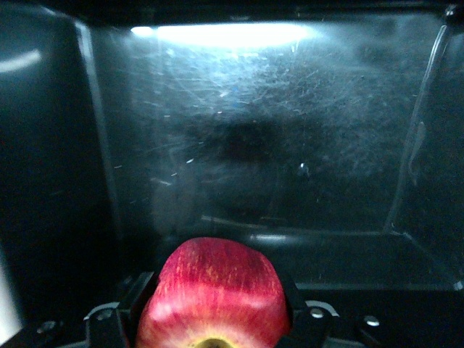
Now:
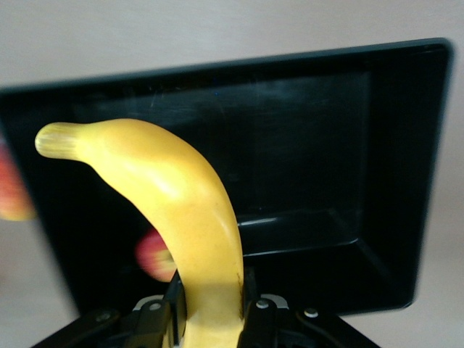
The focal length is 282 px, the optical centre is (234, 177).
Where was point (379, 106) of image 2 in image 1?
out of view
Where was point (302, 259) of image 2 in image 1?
[382, 305]
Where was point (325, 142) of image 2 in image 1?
[450, 134]
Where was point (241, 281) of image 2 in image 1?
moved
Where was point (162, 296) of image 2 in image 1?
on the gripper
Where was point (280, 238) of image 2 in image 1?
[349, 269]
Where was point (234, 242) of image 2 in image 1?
moved
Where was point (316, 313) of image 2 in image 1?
on the gripper
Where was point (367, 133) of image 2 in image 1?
out of view
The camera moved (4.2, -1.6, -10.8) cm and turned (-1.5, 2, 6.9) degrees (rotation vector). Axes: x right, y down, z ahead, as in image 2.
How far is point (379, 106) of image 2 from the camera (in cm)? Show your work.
Same point in image 1: out of view, so can't triangulate
Estimated depth ≈ 28.2 cm
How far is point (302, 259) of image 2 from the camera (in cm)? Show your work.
Same point in image 1: (382, 305)
Lens distortion: small
Corrected for the turn = (382, 305) rotated by (1.5, -2, -6.9) degrees = (382, 277)
Shift in x = 382 - 302 = 80 px
Pixels from centre = 382 - 234 = 148 px
Depth = (focal length * move right - pixels from centre * move ahead) / shift = (282 * 4.2 - 148 * (-10.8)) / 80 = (1184.4 - (-1598.4)) / 80 = 2782.8 / 80 = 34.8 cm
